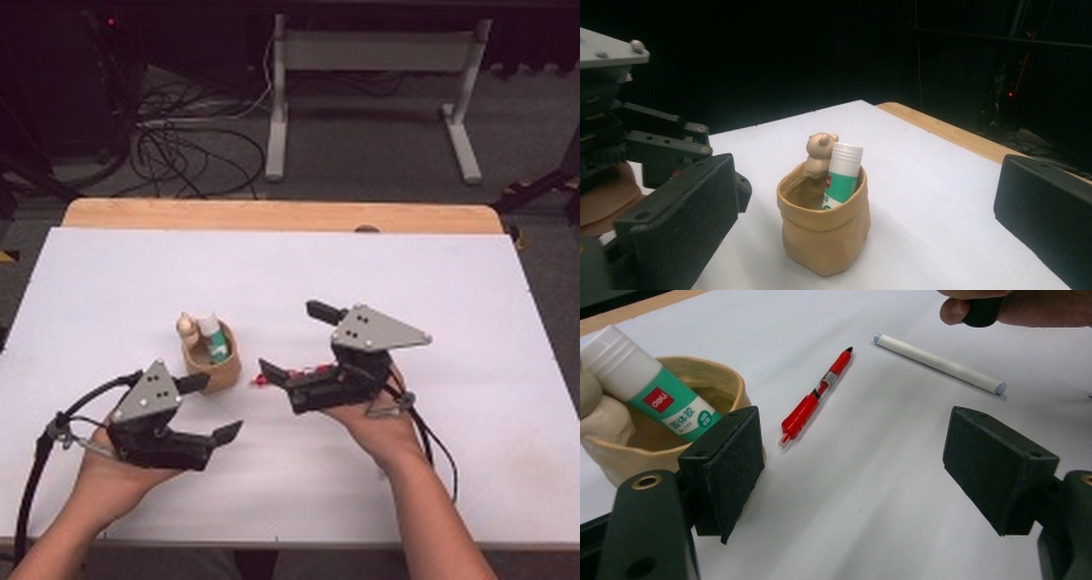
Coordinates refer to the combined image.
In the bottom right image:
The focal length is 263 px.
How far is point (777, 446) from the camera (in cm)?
20.4
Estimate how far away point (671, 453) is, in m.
0.10
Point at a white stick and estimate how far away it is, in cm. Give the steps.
Position in the image: (938, 363)
Endpoints: (874, 337), (1004, 391)
Span in pixels = √((1004 − 874)² + (391 − 337)²) = 141 px
True span ≈ 14.5 cm
Depth = focal length × true span ÷ span in pixels = 263 × 14.5 ÷ 141 = 27.0 cm
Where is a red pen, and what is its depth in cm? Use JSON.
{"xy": [815, 398], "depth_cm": 22.8}
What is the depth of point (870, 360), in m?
0.28
